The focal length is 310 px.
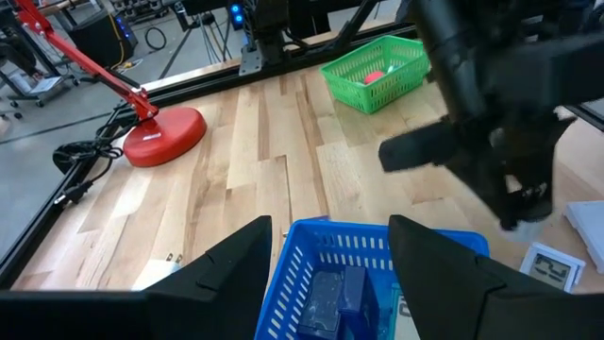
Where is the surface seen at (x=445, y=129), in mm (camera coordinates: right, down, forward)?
(100, -30, 215)

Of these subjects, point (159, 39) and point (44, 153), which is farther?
point (159, 39)

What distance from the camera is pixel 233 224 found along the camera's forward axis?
1.208 ft

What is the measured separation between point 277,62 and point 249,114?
6.48 inches

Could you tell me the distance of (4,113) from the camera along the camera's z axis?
344.6 centimetres

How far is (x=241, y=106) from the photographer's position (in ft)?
1.935

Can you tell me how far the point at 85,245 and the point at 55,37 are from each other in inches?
13.79

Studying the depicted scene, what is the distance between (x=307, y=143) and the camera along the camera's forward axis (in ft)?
1.484

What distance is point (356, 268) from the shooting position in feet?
0.738

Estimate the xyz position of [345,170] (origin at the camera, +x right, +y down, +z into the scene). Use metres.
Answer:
(0.053, -0.003, 0.392)

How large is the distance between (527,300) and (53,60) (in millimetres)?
5035

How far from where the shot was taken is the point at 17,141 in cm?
303.8

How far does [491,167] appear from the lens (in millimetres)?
229

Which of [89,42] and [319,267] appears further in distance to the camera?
[89,42]

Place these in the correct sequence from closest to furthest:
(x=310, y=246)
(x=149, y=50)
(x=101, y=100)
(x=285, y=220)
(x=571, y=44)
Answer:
(x=571, y=44) → (x=310, y=246) → (x=285, y=220) → (x=101, y=100) → (x=149, y=50)

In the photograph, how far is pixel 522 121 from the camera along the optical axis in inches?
8.71

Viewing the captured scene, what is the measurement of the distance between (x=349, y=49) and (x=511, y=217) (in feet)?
1.651

